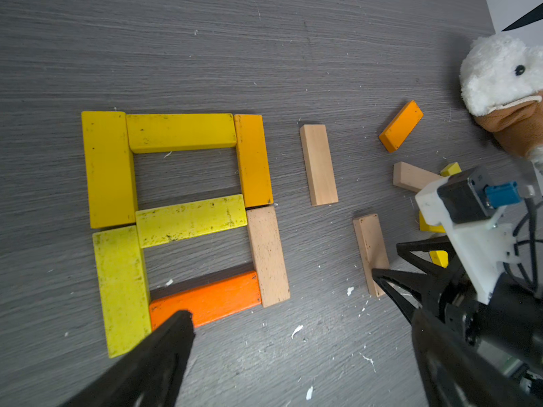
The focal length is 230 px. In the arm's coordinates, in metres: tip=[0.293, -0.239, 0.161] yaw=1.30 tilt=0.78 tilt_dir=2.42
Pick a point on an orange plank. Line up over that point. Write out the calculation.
Orange plank: at (212, 301)
Spot straight below the gripper: (240, 283)
Error right in the picture ≈ -0.023 m
Error up in the picture ≈ -0.014 m
Picture right, in the arm's axes = (cos(yaw), sin(yaw)) = (cos(1.30), sin(1.30)) = (0.267, 0.964)
Picture up, in the arm's axes = (-sin(yaw), cos(yaw)) = (-0.964, 0.267)
Move = error right × picture right + error up × picture up = -0.023 × (0.267, 0.964) + (-0.014) × (-0.964, 0.267) = (0.007, -0.026) m
New position = tip + move = (0.293, -0.239) + (0.007, -0.026) = (0.300, -0.265) m
Length of the move = √(0.007² + (-0.026)²) = 0.027 m
Lined up already (within 0.02 m)? 0.027 ≥ 0.02, so no
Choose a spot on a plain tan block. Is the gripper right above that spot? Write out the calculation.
Plain tan block: at (321, 177)
Spot straight below the gripper: (240, 283)
Error right in the picture ≈ 0.086 m
Error up in the picture ≈ 0.106 m
Picture right, in the arm's axes = (cos(yaw), sin(yaw)) = (cos(1.30), sin(1.30)) = (0.267, 0.964)
Picture up, in the arm's axes = (-sin(yaw), cos(yaw)) = (-0.964, 0.267)
Move = error right × picture right + error up × picture up = 0.086 × (0.267, 0.964) + 0.106 × (-0.964, 0.267) = (-0.079, 0.111) m
New position = tip + move = (0.293, -0.239) + (-0.079, 0.111) = (0.214, -0.128) m
Length of the move = √((-0.079)² + 0.111²) = 0.136 m
Lined up (within 0.02 m)? 0.136 ≥ 0.02, so no
